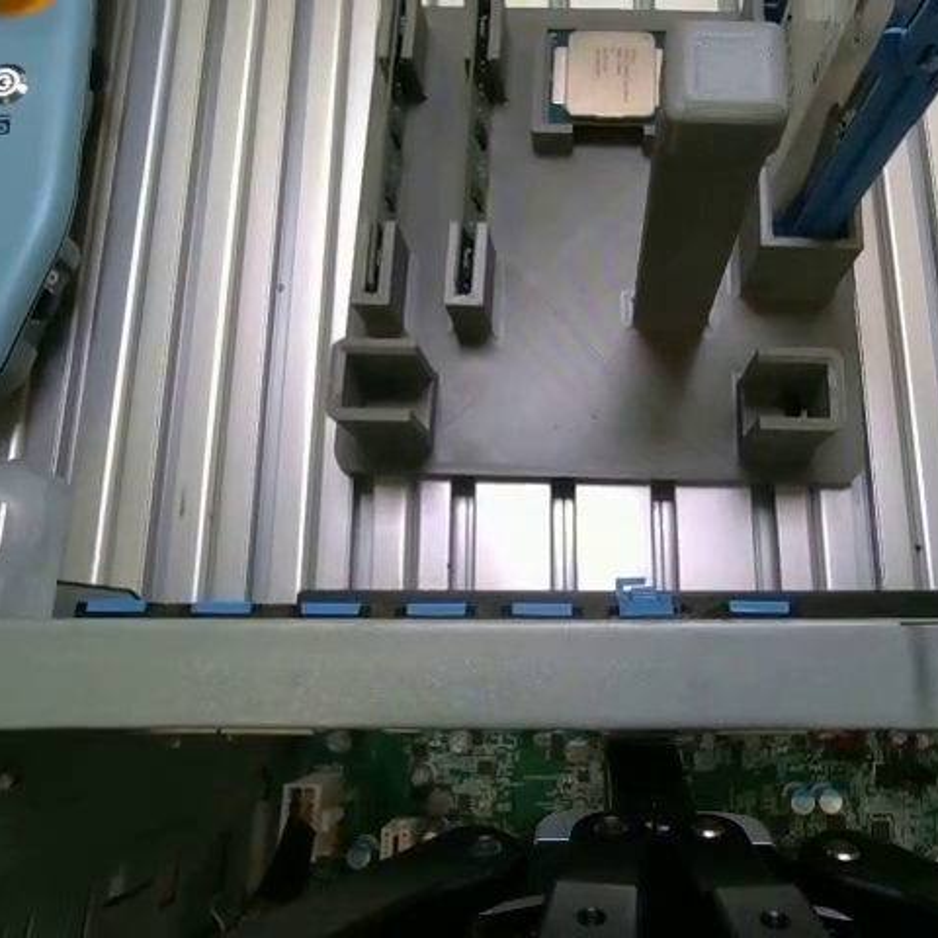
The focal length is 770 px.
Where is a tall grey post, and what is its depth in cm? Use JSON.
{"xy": [725, 77], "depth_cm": 17.8}
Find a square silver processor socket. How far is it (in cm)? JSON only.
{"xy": [608, 73], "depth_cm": 32.5}
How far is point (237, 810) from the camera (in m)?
0.228
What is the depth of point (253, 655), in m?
0.121
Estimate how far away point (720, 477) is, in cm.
30.2
